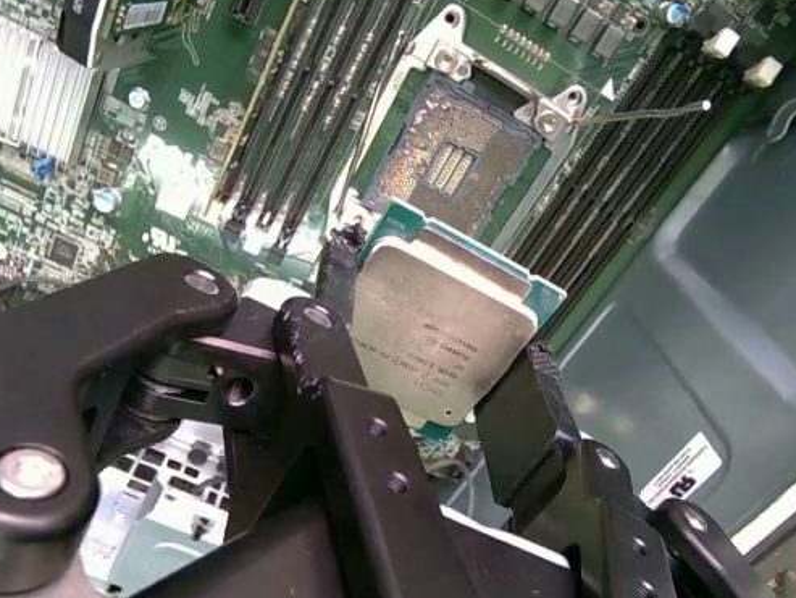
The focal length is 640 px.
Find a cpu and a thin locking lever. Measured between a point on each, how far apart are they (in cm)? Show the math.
Cpu: at (439, 324), depth ≈ 14.8 cm
Thin locking lever: at (661, 112), depth ≈ 24.3 cm
Difference in the image plane ≈ 12.8 cm
Depth difference = 24.3 - 14.8 = 9.5 cm
Straight-line distance = sqrt(difference in the image plane^2 + depth difference^2) = sqrt(12.8^2 + 9.5^2) = 15.9 cm
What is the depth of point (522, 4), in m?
0.230
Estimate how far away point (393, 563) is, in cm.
6.7
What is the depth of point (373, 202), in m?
0.266
